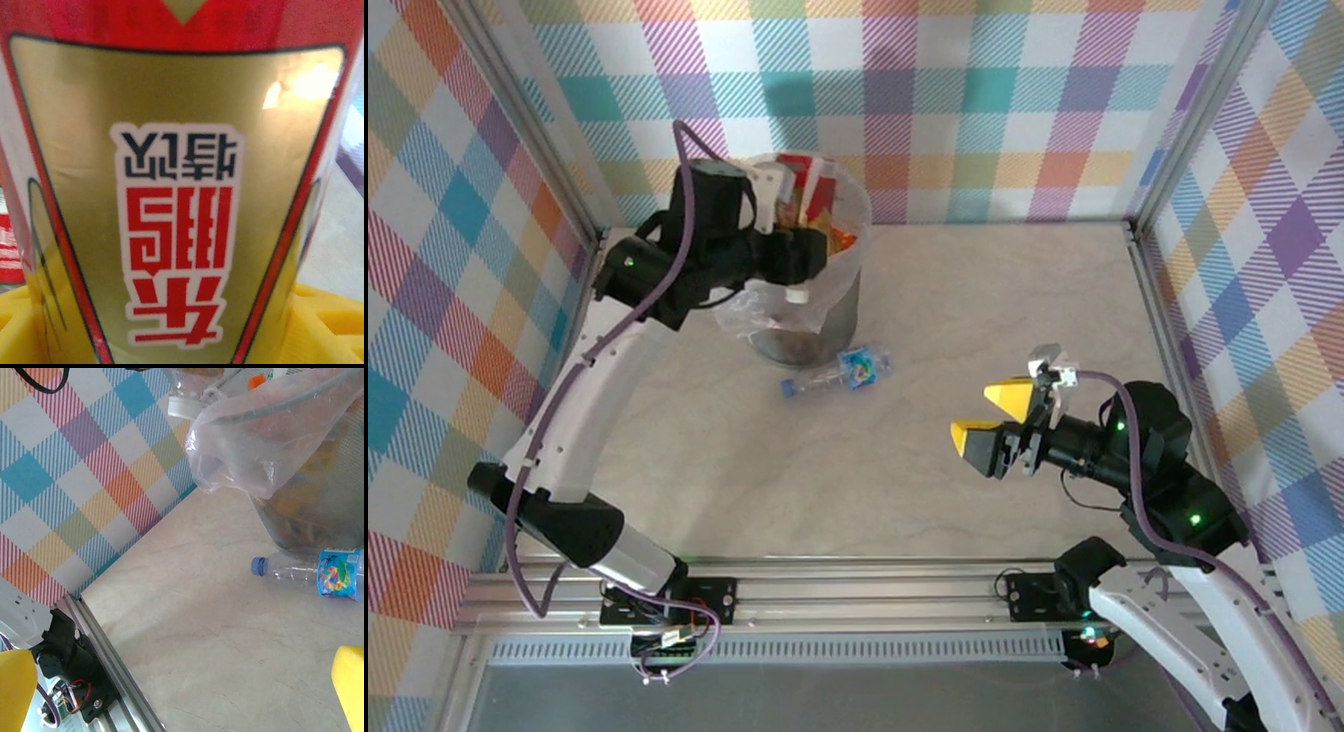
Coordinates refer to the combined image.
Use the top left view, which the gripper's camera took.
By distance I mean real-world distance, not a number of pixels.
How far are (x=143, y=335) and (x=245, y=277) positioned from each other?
2.4 centimetres

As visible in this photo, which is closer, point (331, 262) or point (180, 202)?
point (180, 202)

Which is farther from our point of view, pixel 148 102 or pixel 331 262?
pixel 331 262

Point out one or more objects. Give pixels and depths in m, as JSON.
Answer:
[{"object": "red-and-gold bottle", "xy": [179, 188], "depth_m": 0.054}]

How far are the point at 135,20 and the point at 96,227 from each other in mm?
36

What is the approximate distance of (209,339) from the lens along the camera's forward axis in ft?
0.207

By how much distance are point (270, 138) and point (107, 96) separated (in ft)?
0.096

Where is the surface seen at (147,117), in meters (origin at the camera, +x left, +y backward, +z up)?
(0.006, -0.050, 0.011)

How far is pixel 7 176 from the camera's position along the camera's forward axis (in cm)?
5.6

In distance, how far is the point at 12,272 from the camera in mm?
191

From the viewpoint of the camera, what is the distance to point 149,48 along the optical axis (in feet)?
0.154

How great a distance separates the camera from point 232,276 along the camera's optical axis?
0.060 meters

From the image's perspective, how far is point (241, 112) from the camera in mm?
52

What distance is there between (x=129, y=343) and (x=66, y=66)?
0.054 m

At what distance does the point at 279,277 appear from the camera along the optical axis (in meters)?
0.064

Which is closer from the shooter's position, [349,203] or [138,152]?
[138,152]

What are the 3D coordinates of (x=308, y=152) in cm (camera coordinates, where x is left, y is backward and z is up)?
(-2.3, -5.7, 0.6)

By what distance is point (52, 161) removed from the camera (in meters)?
0.051
